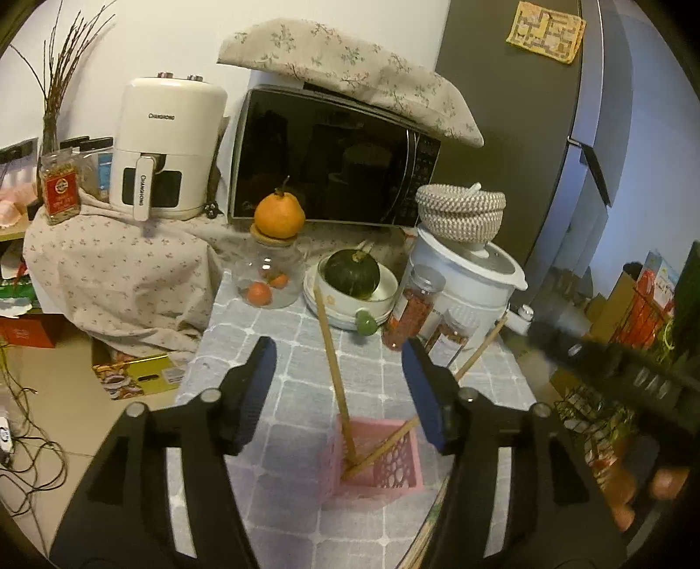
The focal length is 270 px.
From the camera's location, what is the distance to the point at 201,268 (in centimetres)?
47.2

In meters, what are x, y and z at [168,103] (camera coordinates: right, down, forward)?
(-0.302, -0.305, 0.333)

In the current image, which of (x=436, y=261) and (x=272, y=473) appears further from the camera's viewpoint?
(x=436, y=261)

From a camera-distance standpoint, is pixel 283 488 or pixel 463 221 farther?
pixel 463 221

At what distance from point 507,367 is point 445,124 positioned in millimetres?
539

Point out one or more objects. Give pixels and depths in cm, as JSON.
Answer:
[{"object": "pink holder", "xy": [394, 471], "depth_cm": 20.8}]

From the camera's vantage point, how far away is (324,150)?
46.0 cm

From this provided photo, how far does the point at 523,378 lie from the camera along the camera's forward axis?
429 millimetres

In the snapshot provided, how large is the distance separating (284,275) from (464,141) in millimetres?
504

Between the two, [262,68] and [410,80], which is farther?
[410,80]

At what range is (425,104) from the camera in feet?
1.501

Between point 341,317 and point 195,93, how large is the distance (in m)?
0.482

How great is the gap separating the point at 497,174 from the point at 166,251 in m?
0.810

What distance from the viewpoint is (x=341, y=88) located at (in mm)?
384

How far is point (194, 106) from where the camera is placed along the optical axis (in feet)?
1.202

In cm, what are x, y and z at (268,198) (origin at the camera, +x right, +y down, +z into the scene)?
(-10.8, -12.0, 39.3)

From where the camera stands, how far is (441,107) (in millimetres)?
475

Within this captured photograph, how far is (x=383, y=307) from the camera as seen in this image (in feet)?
1.453
